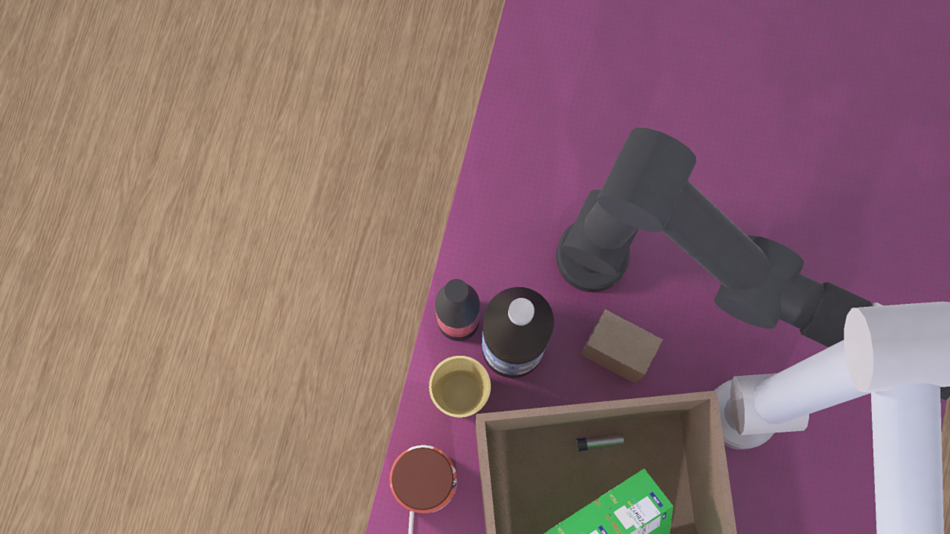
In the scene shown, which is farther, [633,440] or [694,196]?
[633,440]

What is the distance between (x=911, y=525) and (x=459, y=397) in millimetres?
751

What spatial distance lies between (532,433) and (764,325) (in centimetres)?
39.3

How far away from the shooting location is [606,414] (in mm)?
1553

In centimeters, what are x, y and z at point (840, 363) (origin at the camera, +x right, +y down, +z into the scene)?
(34.9, 9.2, 112.4)

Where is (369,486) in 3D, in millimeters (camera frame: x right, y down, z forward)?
(-216, 450, 2409)

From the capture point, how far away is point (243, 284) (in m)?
2.50

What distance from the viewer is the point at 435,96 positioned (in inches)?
101.80

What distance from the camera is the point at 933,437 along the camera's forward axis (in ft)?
3.38

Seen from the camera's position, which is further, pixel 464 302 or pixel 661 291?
pixel 661 291

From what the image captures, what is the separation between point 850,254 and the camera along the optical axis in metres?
1.73

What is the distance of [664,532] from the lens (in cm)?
151.9

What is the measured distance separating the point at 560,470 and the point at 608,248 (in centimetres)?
34.0

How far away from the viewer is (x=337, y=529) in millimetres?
2392

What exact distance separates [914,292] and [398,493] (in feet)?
2.63

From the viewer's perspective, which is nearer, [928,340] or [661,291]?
[928,340]

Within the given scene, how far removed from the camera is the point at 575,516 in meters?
1.46
